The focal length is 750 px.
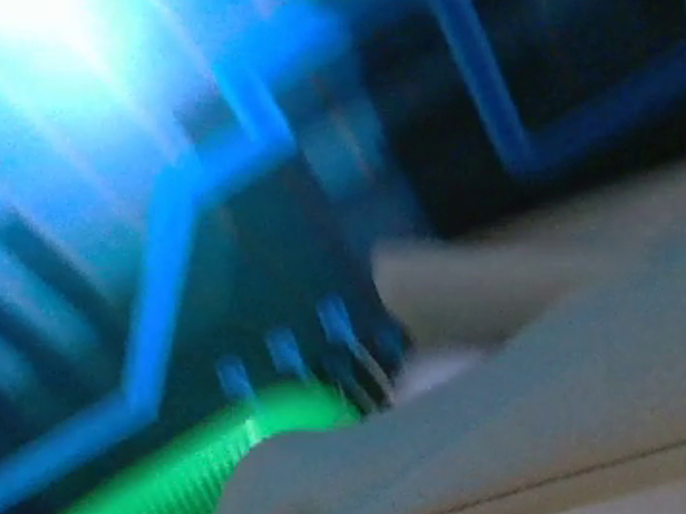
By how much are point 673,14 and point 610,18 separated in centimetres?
3.6

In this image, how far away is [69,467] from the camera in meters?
0.466

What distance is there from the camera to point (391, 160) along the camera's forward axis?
394 millimetres

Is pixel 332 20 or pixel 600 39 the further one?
pixel 600 39

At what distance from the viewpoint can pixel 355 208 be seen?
15.98 inches

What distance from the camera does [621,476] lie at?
0.080m

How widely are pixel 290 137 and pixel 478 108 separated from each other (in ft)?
0.323

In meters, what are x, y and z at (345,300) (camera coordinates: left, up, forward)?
(-0.002, -0.026, 0.442)

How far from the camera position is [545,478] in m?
0.083

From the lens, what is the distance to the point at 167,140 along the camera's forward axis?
0.355m

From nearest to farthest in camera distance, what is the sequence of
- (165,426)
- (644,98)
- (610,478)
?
(610,478) < (644,98) < (165,426)

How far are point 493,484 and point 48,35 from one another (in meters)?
0.295

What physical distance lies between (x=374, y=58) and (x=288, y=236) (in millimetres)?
105

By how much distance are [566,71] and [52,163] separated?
25.9 centimetres

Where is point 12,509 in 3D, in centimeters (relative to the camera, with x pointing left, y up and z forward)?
(21.7, -16.5, 47.4)

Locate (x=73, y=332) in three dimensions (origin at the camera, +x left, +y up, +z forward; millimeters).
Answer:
(148, -42, 406)

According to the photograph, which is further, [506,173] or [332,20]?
[506,173]

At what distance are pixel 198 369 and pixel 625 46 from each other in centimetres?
29.5

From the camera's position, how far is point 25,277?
0.378 meters

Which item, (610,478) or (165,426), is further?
(165,426)

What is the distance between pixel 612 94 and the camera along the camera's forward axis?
1.328 ft

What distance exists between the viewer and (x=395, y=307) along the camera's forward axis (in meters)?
0.444

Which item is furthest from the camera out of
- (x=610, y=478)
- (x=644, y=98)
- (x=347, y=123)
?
(x=644, y=98)
